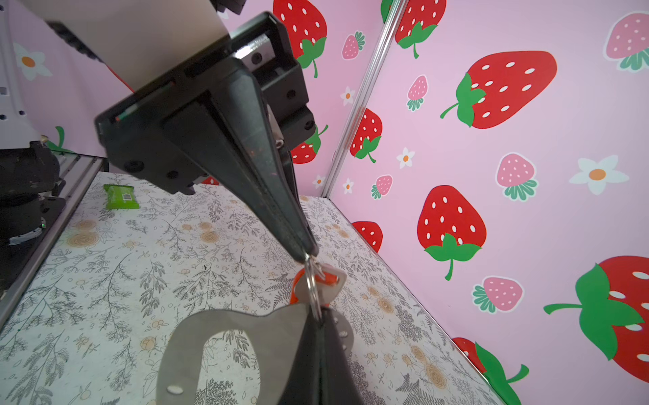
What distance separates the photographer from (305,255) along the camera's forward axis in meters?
0.10

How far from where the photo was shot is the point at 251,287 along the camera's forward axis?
17.33 inches

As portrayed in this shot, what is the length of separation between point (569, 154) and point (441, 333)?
426mm

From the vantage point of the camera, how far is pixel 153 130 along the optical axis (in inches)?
3.93

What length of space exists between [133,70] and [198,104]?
3.1 centimetres

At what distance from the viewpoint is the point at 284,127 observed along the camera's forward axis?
5.87 inches

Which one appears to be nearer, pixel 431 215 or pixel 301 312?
pixel 301 312

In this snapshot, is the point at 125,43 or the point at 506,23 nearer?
the point at 125,43

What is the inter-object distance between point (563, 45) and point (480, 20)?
0.672 ft

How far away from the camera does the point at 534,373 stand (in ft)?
1.40

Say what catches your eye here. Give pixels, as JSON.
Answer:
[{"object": "keyring", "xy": [312, 287]}]

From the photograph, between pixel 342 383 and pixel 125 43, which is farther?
pixel 125 43

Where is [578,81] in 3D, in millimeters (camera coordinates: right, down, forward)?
(478, -202, 420)

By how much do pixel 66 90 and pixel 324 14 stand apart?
0.69 metres

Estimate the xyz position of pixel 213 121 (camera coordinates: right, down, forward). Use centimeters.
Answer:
(-4.6, -3.1, 9.8)

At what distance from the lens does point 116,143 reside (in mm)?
98

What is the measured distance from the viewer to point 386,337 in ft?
1.50

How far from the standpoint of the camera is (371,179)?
821 mm
